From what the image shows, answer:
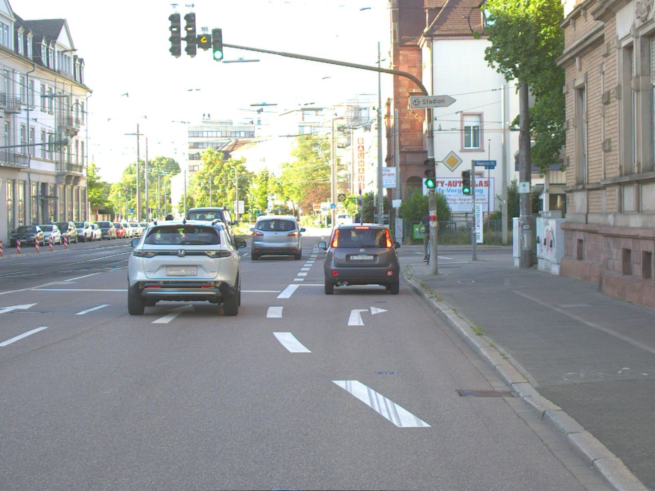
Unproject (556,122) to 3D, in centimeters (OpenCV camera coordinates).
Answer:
(642, -341, 3935)

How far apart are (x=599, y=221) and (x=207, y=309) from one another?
426 inches

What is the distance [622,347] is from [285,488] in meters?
8.43

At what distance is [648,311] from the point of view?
20682 mm

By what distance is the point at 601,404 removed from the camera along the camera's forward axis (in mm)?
11180

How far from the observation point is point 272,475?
327 inches

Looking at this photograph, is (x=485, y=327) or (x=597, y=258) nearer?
(x=485, y=327)

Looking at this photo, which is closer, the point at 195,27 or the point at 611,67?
the point at 611,67

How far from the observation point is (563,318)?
1974 centimetres

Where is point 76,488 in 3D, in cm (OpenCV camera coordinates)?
(-140, 135, 781)

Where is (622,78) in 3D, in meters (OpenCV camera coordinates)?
(5.28, -2.96, 25.16)

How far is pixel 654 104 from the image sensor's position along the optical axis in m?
22.5

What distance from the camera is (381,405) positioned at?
37.3 ft

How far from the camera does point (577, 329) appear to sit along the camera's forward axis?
1820 centimetres

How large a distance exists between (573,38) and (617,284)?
429 inches

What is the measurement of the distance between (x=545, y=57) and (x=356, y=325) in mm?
16855

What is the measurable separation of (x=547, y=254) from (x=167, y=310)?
61.9ft

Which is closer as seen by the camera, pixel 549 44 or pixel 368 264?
pixel 368 264

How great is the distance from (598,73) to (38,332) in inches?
644

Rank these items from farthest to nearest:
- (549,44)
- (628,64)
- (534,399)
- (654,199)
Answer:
(549,44) → (628,64) → (654,199) → (534,399)

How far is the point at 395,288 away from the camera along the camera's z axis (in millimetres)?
31003

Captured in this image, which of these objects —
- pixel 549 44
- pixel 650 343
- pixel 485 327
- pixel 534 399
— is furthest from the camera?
pixel 549 44

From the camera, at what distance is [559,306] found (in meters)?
22.4
